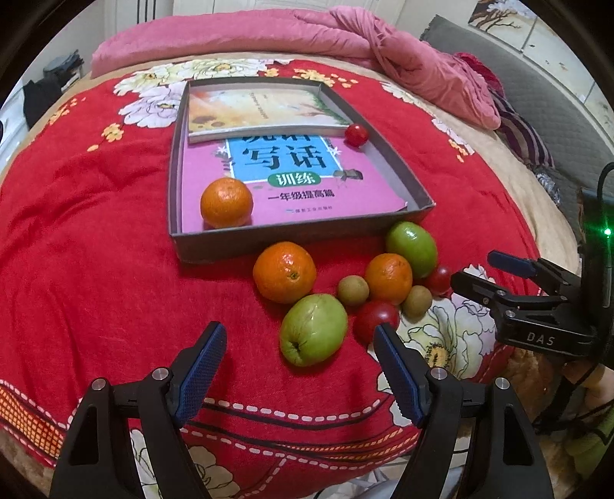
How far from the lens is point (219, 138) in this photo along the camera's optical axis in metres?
0.220

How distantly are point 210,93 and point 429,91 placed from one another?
647mm

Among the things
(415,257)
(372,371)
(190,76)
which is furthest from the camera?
(190,76)

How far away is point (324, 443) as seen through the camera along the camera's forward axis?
0.127 metres

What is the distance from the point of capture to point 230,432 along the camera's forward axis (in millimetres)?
114

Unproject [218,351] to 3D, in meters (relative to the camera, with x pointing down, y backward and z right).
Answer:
(0.043, -0.105, -0.041)

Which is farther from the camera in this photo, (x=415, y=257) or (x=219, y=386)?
(x=415, y=257)

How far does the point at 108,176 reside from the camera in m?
0.177

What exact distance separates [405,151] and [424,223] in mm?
143

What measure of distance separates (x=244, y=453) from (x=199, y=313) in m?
0.099

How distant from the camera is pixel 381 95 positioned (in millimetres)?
381

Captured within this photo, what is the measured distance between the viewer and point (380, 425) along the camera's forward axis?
139 millimetres

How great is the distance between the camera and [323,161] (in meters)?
0.238

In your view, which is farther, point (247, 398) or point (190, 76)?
point (190, 76)

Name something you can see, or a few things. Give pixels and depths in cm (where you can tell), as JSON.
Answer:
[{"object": "shallow grey cardboard tray", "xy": [292, 236], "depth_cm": 16.4}, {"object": "red floral velvety blanket", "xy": [96, 238]}]

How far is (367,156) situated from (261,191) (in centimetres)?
15.0

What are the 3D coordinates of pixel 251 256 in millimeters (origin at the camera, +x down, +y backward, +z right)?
(-5, -169, -37)

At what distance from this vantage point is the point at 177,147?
0.600ft
